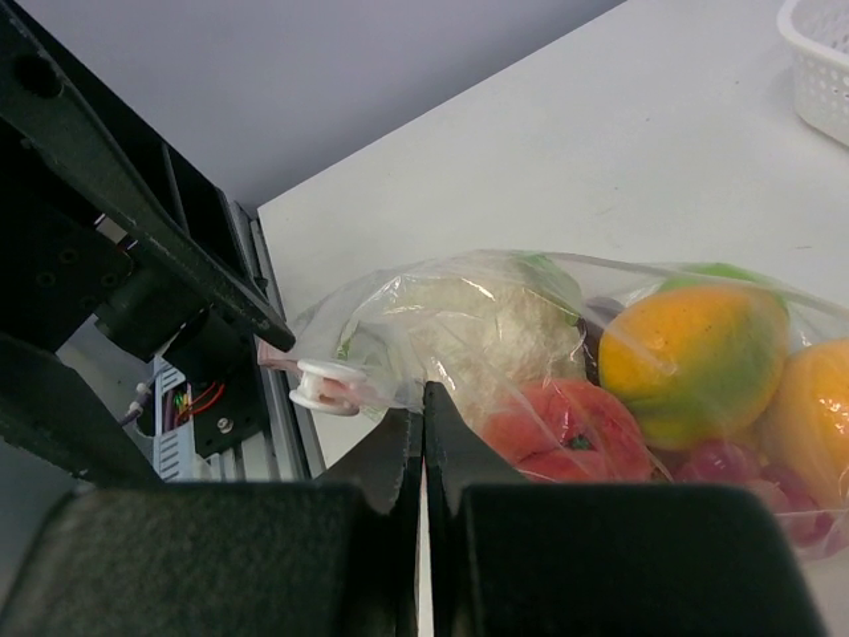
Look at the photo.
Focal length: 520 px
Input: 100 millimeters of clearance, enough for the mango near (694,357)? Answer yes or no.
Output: Yes
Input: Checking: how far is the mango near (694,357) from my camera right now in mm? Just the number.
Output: 204
